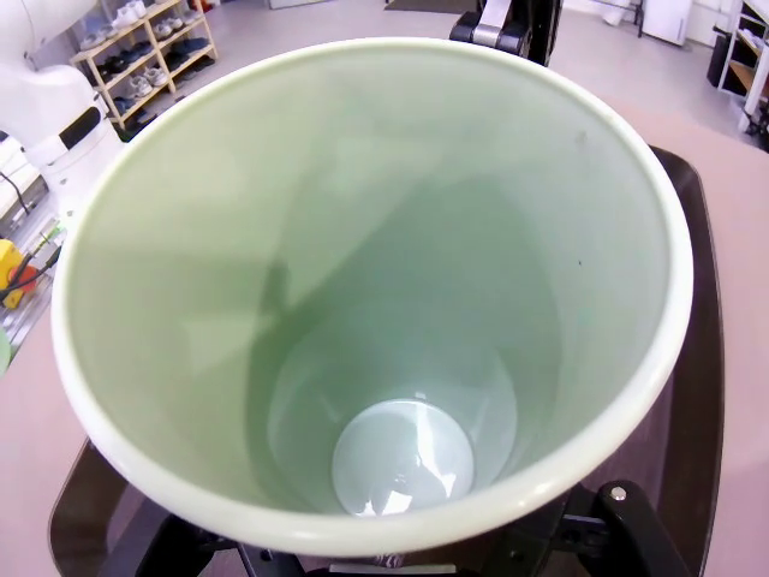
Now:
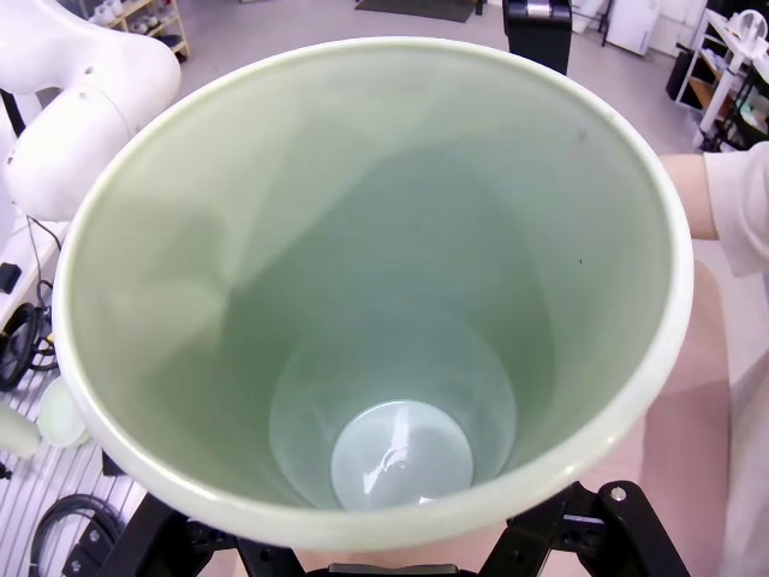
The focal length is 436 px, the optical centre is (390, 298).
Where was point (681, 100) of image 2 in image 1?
[723, 86]
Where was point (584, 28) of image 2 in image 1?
[619, 19]
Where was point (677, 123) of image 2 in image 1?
[721, 109]
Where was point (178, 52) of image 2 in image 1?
[204, 55]
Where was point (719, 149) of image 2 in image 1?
[766, 132]
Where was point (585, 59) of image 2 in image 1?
[622, 51]
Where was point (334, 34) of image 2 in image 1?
[361, 32]
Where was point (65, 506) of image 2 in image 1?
out of view
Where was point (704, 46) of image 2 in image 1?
[741, 26]
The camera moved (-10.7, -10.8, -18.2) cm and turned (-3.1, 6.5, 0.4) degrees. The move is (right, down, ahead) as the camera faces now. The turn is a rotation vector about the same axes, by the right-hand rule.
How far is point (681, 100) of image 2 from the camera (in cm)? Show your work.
Match in image 1: (723, 86)
Lens distortion: too large to triangulate
Depth ≈ 224.5 cm
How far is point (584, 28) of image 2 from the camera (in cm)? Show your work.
Match in image 1: (619, 19)
Lens distortion: too large to triangulate
Depth ≈ 270.7 cm
